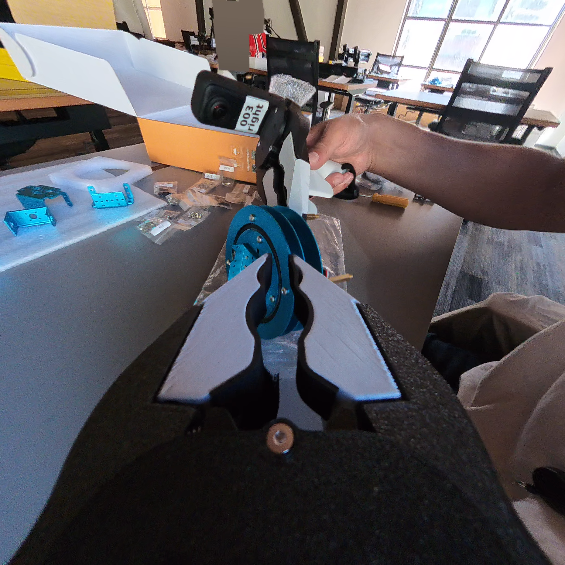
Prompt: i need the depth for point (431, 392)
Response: 6.5 centimeters or so.

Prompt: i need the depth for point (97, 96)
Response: 49.9 centimeters or so.

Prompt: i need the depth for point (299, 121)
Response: 22.8 centimeters or so.

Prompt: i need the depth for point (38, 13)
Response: 82.1 centimeters or so.

